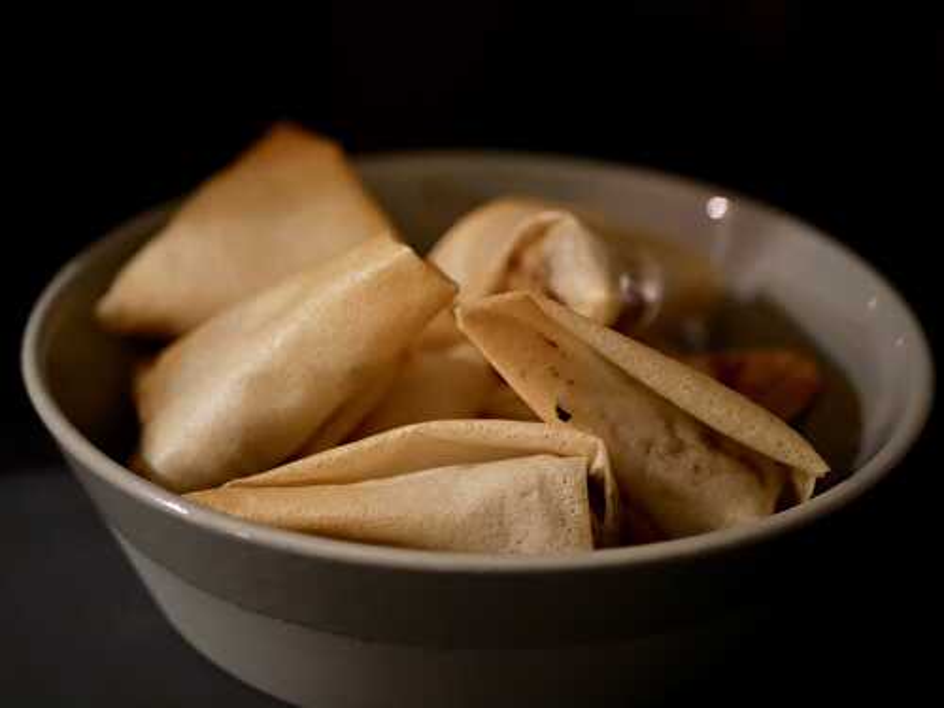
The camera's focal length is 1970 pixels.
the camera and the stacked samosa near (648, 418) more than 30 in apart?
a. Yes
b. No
b. No
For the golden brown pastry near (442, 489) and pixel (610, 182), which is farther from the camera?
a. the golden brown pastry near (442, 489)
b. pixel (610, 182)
b. pixel (610, 182)
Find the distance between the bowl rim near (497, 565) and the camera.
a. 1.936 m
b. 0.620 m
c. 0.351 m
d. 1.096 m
c. 0.351 m
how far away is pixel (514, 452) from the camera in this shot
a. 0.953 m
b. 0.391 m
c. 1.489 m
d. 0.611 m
b. 0.391 m
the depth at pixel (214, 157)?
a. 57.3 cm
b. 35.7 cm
a. 57.3 cm
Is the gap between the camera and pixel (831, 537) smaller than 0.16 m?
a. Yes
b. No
b. No
